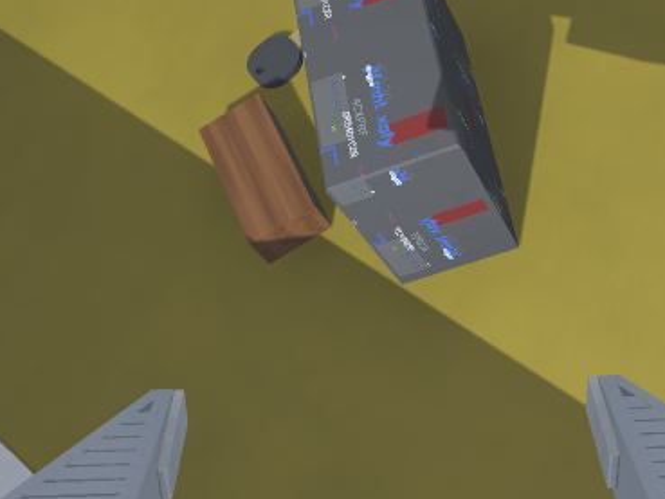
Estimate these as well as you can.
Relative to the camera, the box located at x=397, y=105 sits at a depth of 34.1 cm.
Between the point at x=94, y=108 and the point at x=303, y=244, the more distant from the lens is the point at x=94, y=108.
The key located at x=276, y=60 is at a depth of 45.2 cm.
